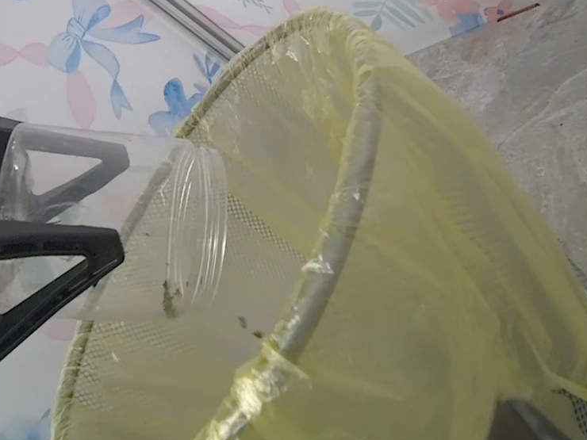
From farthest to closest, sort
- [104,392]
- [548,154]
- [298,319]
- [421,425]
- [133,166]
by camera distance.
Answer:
[548,154] > [104,392] > [133,166] > [421,425] > [298,319]

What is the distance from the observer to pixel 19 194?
26.1 centimetres

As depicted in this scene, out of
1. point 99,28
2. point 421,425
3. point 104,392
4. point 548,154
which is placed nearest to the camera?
point 421,425

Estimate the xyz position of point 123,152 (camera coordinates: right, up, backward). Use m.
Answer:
(-0.094, 0.035, -0.283)

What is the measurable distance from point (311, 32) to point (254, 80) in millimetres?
77

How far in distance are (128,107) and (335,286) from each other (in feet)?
2.44

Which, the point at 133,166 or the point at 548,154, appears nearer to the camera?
the point at 133,166

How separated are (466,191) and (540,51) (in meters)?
0.41

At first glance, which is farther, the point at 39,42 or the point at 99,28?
the point at 99,28

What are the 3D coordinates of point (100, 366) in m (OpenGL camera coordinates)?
(-0.124, -0.084, -0.346)

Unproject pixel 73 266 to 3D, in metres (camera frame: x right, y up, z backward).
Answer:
(-0.096, -0.018, -0.228)

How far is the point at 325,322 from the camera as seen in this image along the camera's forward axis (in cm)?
17.6

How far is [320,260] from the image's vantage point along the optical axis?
0.18 m

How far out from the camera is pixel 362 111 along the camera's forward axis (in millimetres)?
200

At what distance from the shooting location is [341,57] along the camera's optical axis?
265 mm

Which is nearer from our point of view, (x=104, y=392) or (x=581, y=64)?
(x=104, y=392)

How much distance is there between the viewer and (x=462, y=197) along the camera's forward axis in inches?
8.75

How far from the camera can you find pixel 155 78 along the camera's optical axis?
34.05 inches

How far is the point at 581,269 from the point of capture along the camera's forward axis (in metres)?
0.43

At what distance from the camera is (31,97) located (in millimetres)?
749

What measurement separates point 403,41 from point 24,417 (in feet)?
2.34

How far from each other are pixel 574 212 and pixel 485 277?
0.27m

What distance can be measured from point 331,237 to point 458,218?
0.06m
